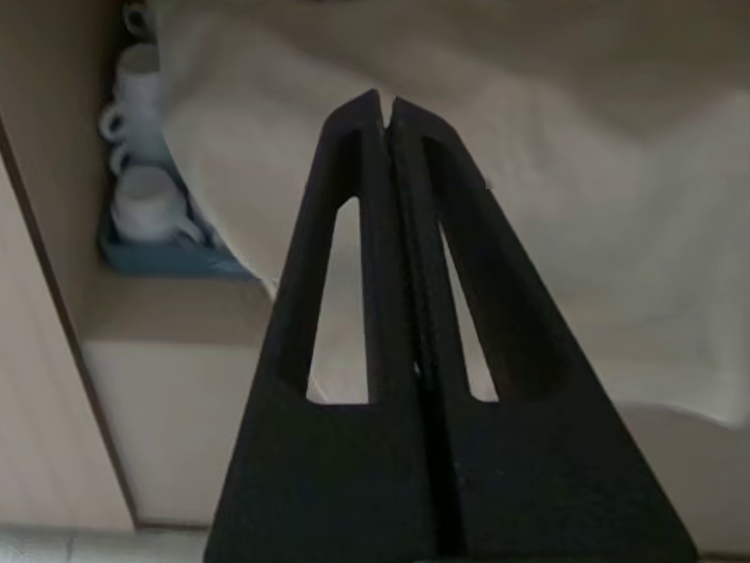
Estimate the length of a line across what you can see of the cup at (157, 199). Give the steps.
Actual span ≈ 7.0 cm
Edge pixels: (157, 243), (158, 169)
Apparent span = √((158 − 157)² + (243 − 169)²) = 74 px
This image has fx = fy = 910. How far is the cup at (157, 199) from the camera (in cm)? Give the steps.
Depth = focal length × actual span ÷ apparent span = 910 × 7.0 ÷ 74 = 86.1 cm
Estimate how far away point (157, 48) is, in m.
0.863
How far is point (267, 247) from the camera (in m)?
0.799
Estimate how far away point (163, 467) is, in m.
0.979
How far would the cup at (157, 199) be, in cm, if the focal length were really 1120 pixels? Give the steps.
Depth = focal length × actual span ÷ apparent span = 1120 × 7.0 ÷ 74 = 105.9 cm
